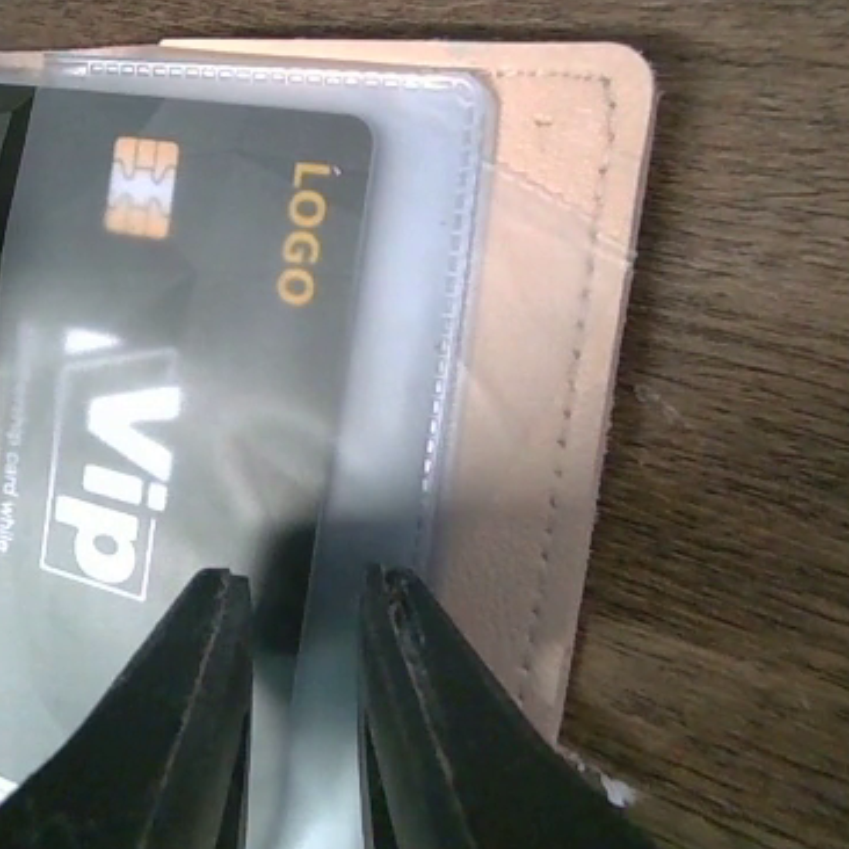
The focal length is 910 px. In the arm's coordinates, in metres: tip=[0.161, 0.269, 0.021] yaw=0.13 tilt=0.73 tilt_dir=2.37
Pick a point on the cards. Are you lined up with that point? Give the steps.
Cards: pixel (168, 416)
Spot straight below the gripper: (307, 625)
Offset right in the image ≈ -0.016 m
Offset up in the image ≈ 0.022 m
Image right, in the arm's axes = (cos(yaw), sin(yaw)) = (cos(0.13), sin(0.13)) = (0.992, 0.130)
Image up, in the arm's axes = (-sin(yaw), cos(yaw)) = (-0.130, 0.992)
Move = offset right · image right + offset up · image up = -0.016 · (0.992, 0.130) + 0.022 · (-0.130, 0.992) = (-0.019, 0.020) m
Goal = tip + move = (0.161, 0.269) + (-0.019, 0.020) = (0.142, 0.289) m
Distance to move = √((-0.019)² + 0.020²) = 0.028 m
Lined up (within 0.02 m)? 0.028 ≥ 0.02, so no
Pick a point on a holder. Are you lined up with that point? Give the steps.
Holder: pixel (555, 323)
Spot straight below the gripper: (307, 625)
Offset right in the image ≈ 0.025 m
Offset up in the image ≈ 0.032 m
Image right, in the arm's axes = (cos(yaw), sin(yaw)) = (cos(0.13), sin(0.13)) = (0.992, 0.130)
Image up, in the arm's axes = (-sin(yaw), cos(yaw)) = (-0.130, 0.992)
Move = offset right · image right + offset up · image up = 0.025 · (0.992, 0.130) + 0.032 · (-0.130, 0.992) = (0.021, 0.035) m
Goal = tip + move = (0.161, 0.269) + (0.021, 0.035) = (0.182, 0.304) m
Distance to move = √(0.021² + 0.035²) = 0.041 m
Lined up (within 0.02 m)? 0.041 ≥ 0.02, so no
